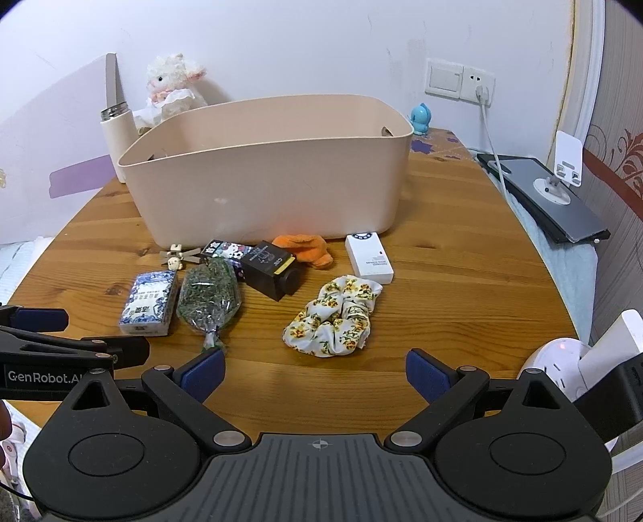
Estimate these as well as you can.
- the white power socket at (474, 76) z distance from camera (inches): 20.0
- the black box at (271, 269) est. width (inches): 2.2
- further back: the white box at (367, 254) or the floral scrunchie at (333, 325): white box
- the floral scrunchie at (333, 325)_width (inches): 2.1
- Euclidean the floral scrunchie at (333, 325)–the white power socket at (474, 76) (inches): 26.7
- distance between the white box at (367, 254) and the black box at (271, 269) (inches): 3.6
